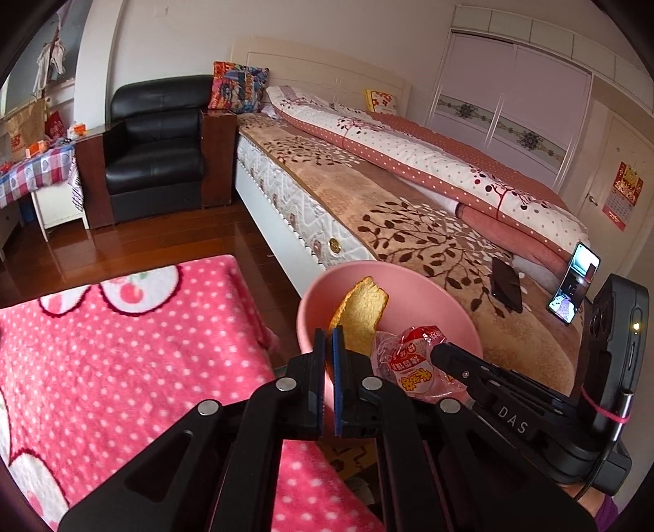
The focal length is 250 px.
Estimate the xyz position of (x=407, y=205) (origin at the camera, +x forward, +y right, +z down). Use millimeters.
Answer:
(567, 190, -153)

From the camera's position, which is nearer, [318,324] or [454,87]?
[318,324]

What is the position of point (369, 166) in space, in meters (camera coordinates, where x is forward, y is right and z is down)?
(0.771, 0.136, -0.339)

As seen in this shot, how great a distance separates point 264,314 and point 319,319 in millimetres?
664

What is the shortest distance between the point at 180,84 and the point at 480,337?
1.954 m

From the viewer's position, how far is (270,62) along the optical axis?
132.9 centimetres

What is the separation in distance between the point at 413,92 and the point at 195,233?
2562 mm

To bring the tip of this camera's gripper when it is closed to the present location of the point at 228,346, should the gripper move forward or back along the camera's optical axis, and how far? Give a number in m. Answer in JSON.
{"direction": "forward", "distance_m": 0.102}

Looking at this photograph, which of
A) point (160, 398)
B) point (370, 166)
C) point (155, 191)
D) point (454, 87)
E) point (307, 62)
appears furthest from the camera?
point (454, 87)

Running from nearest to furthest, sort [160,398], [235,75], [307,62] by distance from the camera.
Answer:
[160,398] → [235,75] → [307,62]

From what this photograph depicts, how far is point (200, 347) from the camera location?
227mm

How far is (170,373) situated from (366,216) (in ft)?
1.490

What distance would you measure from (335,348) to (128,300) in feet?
0.900

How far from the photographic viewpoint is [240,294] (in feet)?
1.025

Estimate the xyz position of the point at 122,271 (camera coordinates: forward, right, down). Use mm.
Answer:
(857, -929, 6)

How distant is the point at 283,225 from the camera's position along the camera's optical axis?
2.812ft

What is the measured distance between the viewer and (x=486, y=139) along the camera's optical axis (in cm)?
201.2

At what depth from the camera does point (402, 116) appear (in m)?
2.201

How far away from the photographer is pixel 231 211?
52.83 inches

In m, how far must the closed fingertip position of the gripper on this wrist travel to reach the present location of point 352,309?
0.020

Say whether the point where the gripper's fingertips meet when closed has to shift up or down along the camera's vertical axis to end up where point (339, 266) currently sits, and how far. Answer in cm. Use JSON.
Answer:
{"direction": "up", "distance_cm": 3.9}

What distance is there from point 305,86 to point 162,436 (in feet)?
7.003

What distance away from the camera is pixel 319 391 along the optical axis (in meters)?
0.079

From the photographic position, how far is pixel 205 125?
1.002m

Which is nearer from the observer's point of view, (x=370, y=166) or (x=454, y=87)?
(x=370, y=166)

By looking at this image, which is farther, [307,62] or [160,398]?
[307,62]

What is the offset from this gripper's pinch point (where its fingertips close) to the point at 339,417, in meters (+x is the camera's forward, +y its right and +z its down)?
(-0.062, 0.004, 0.011)
